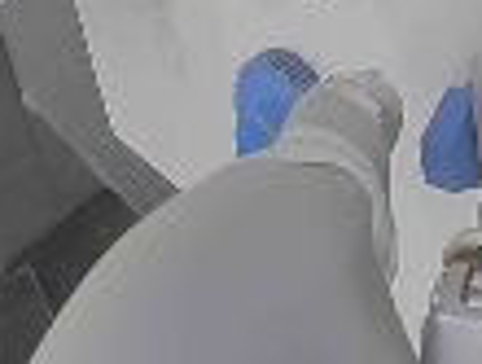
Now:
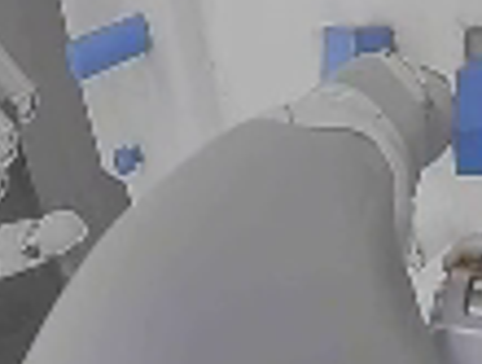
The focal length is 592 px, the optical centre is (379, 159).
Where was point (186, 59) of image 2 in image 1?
out of view
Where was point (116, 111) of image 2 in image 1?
out of view
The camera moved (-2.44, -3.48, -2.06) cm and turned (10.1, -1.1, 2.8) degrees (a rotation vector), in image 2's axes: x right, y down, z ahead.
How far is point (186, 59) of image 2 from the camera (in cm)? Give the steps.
Match in image 1: out of view, so can't triangulate
Estimated depth ≈ 24.4 cm
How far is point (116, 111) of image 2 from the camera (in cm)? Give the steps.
Match in image 1: out of view, so can't triangulate
Estimated depth ≈ 31.1 cm
